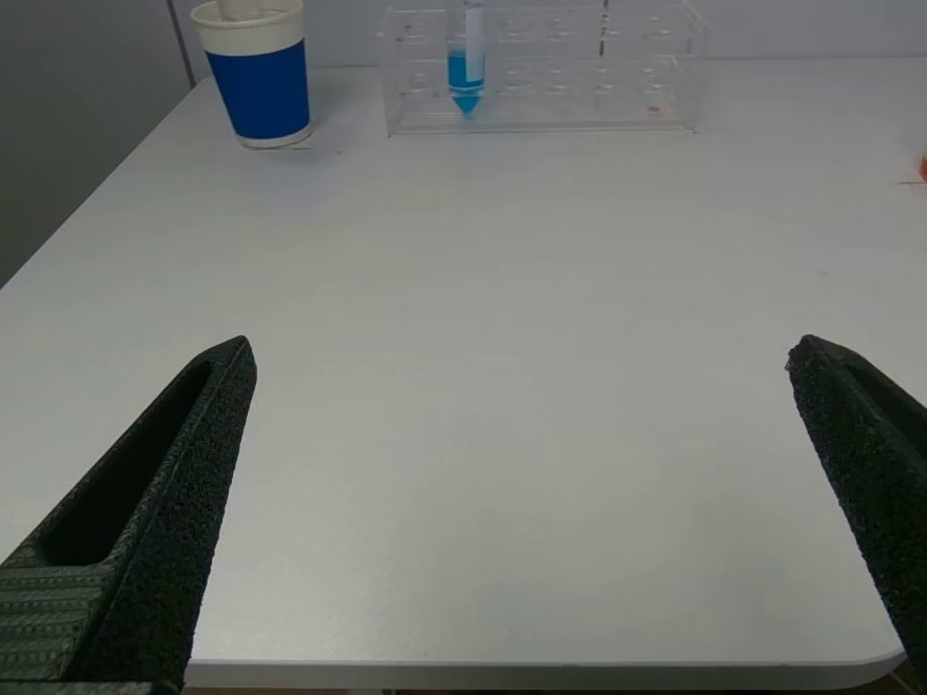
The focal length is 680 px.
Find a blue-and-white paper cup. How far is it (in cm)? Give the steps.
Pixel: (254, 45)
Edges: (214, 76), (306, 70)
Size in the image = sqrt((306 - 214)^2 + (76 - 70)^2) = 92 px
True size: about 6.5 cm
Distance from the camera = focal length * true size / size in the image = 680 * 6.5 / 92 = 48.0 cm
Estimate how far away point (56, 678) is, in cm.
6.2
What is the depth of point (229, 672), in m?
0.219
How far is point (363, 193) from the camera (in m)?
0.456
